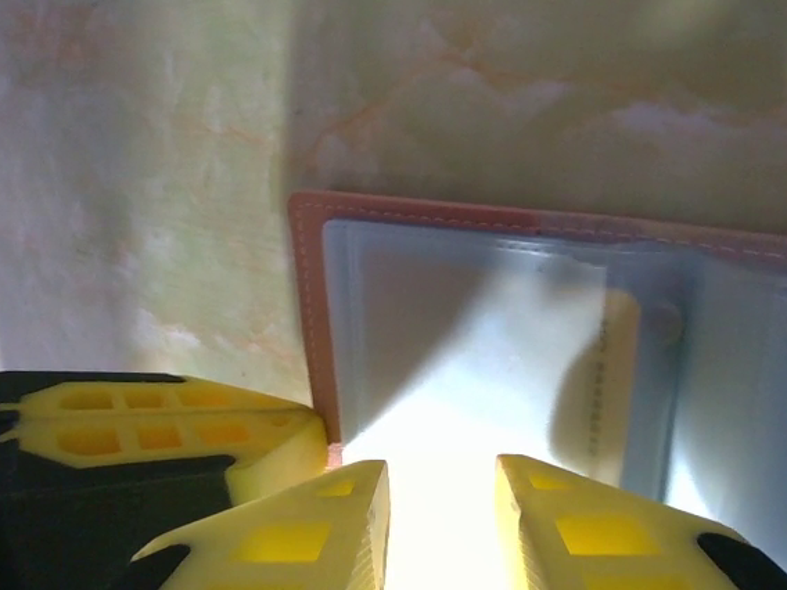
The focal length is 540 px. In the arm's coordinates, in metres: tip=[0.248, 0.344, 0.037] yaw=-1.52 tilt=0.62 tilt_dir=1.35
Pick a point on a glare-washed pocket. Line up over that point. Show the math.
Glare-washed pocket: pixel (456, 340)
Where the gripper would land: (497, 429)
Offset right in the picture ≈ -0.008 m
Offset up in the picture ≈ 0.018 m
Picture right, in the arm's axes = (cos(yaw), sin(yaw)) = (cos(-1.52), sin(-1.52)) = (0.051, -0.999)
Picture up, in the arm's axes = (-sin(yaw), cos(yaw)) = (0.999, 0.051)
Move = offset right · picture right + offset up · picture up = -0.008 · (0.051, -0.999) + 0.018 · (0.999, 0.051) = (0.018, 0.009) m
Target = tip + move = (0.248, 0.344) + (0.018, 0.009) = (0.266, 0.353) m
Distance to move = √(0.018² + 0.009²) = 0.02012 m
Lined up to begin with (within 0.02 m)? 0.02012 ≥ 0.02, so no
